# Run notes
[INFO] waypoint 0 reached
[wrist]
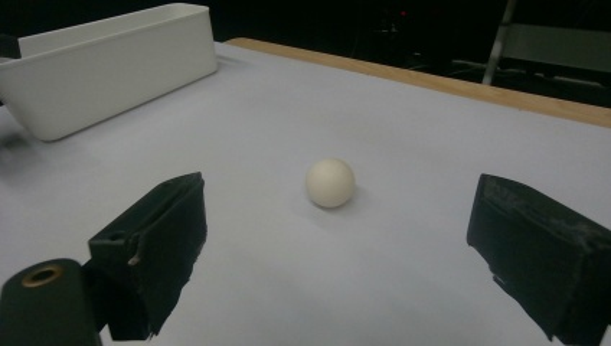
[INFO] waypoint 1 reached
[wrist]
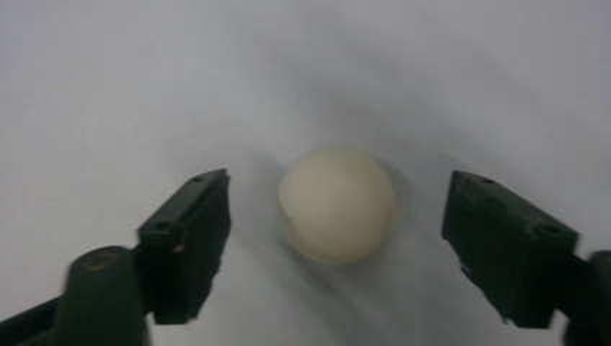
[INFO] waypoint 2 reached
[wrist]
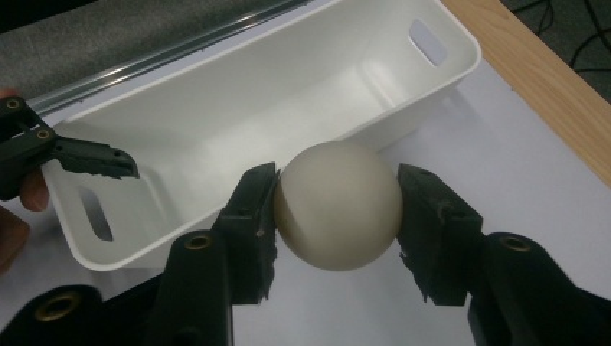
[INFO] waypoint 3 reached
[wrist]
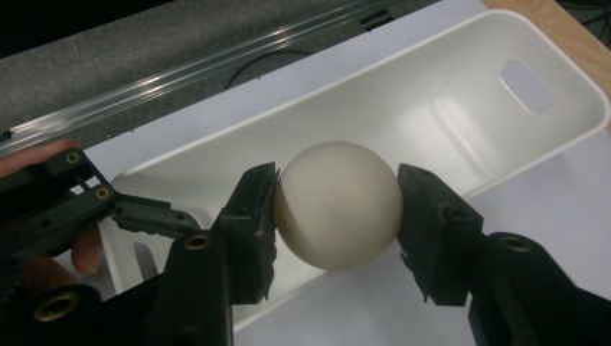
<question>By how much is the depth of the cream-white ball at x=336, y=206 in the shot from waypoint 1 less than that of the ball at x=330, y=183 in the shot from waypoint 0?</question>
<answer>14.6cm.</answer>
